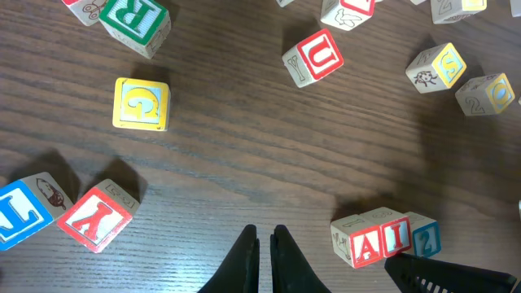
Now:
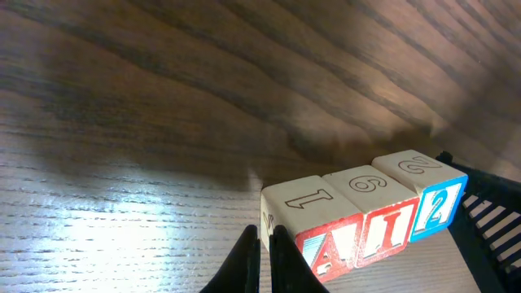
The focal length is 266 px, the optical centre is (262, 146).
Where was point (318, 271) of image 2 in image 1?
[364, 256]
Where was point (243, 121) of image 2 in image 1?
[316, 194]
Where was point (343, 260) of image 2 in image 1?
[375, 252]
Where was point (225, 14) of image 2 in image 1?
[303, 156]
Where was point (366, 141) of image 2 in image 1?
[377, 195]
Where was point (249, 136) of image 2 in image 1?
[319, 200]
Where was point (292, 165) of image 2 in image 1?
[341, 212]
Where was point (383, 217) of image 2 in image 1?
[390, 227]
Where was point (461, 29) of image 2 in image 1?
[409, 134]
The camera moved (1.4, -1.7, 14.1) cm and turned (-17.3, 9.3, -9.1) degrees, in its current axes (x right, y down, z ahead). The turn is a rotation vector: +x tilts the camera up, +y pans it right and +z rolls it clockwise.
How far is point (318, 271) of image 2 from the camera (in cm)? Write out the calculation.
Match in image 1: (364, 256)
Lens distortion: small
With the camera's turn undone = (364, 256) rotated by (17.3, -9.3, 9.1) degrees = (301, 177)
Parallax in y = 177 − 271 = -94 px
Pixels from centre = 177 − 146 = 31 px
Depth = (focal length × move down − pixels from centre × move ahead) ÷ parallax = (266 × (-1.7) − 31 × 14.1) ÷ (-94) = (-452.2 − 437.1) ÷ (-94) = -889.3 ÷ (-94) = 9.5 cm
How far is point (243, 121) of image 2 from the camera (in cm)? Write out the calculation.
Match in image 1: (316, 194)
Lens distortion: small
With the camera's turn undone = (316, 194) rotated by (17.3, -9.3, 9.1) degrees = (270, 117)
Parallax in x = 270 − 243 = 27 px
Pixels from centre = 270 − 262 = 8 px
Depth = (focal length × move right − pixels from centre × move ahead) ÷ parallax = (266 × 1.4 − 8 × 14.1) ÷ 27 = (372.4 − 112.8) ÷ 27 = 259.6 ÷ 27 = 9.6 cm
